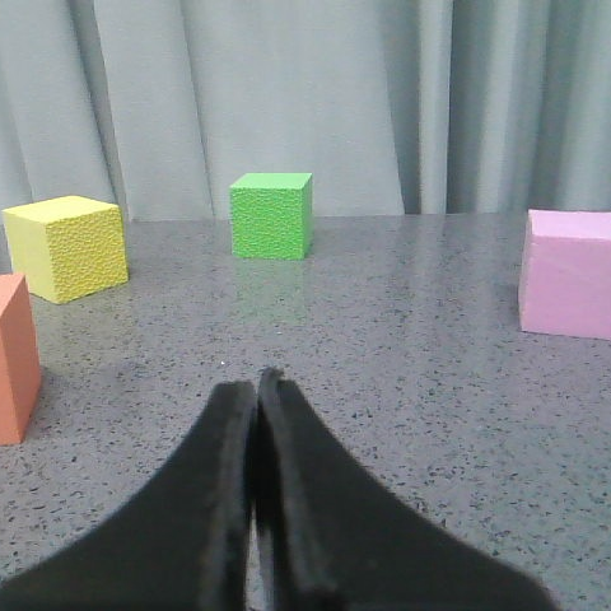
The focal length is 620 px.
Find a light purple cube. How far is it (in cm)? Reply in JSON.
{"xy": [588, 261], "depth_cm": 34.7}
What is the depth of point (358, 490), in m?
0.078
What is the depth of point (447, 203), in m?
0.664
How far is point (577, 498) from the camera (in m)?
0.238
